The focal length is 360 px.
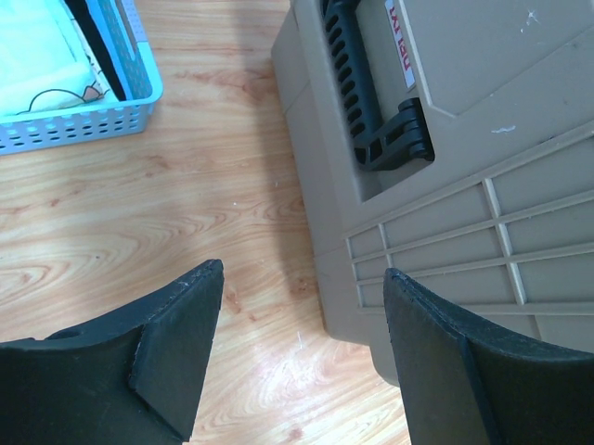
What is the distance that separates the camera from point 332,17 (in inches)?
10.03

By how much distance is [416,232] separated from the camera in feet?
0.64

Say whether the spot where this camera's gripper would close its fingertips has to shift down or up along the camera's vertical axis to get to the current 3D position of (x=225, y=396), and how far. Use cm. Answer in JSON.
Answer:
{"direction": "down", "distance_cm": 16.7}

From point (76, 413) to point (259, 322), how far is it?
375 mm

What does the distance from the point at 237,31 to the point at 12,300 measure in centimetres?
42.4

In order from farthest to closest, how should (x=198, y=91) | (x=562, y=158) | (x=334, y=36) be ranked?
(x=198, y=91)
(x=334, y=36)
(x=562, y=158)

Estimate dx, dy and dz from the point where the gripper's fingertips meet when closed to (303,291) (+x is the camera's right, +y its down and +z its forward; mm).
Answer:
(2, 65, 311)

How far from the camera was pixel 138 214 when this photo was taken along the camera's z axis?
15.60 inches

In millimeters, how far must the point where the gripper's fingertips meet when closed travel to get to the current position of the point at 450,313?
68

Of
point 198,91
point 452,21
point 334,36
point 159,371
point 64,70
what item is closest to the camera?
point 159,371

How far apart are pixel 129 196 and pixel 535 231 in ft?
1.26

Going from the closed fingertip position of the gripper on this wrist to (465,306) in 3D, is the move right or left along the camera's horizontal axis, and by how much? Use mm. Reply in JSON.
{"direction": "right", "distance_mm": 76}

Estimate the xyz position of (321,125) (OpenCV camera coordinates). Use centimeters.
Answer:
(1.5, -7.8, 28.3)

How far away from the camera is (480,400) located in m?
0.07

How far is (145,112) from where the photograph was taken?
0.37 metres

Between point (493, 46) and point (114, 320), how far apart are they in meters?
0.16

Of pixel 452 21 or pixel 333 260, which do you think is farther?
pixel 333 260

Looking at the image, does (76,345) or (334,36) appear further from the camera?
(334,36)

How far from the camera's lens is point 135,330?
0.253 ft

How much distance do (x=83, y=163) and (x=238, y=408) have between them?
0.31 meters

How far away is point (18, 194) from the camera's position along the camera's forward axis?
0.35 m

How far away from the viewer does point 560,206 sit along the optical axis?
0.12m

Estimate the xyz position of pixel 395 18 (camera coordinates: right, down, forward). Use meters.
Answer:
(0.056, -0.125, 0.216)

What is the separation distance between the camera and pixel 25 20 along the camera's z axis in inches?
14.22

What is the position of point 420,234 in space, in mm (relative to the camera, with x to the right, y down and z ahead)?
(62, 4, 190)

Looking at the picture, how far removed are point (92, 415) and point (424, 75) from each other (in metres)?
0.18

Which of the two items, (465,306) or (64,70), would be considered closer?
(465,306)
